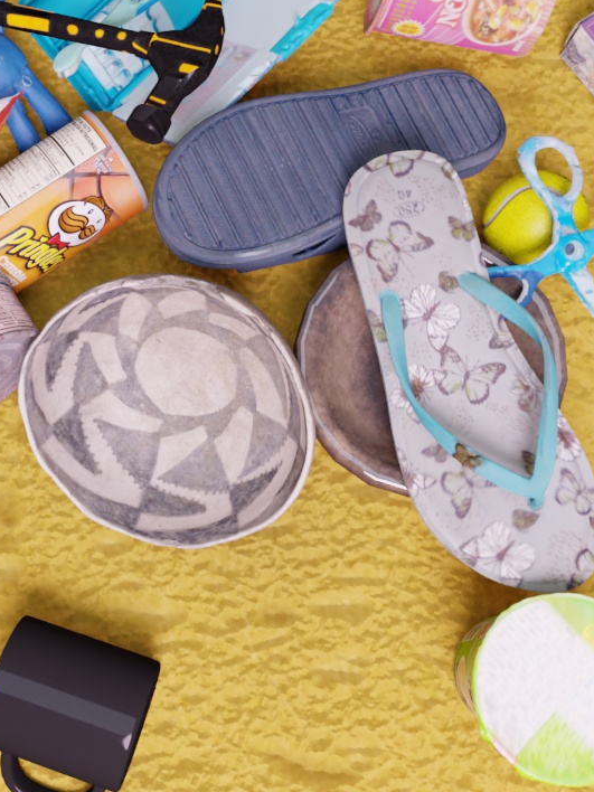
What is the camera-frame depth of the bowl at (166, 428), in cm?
62.6
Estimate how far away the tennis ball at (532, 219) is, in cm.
66.0
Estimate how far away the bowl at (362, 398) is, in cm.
64.1
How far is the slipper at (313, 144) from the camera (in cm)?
67.1
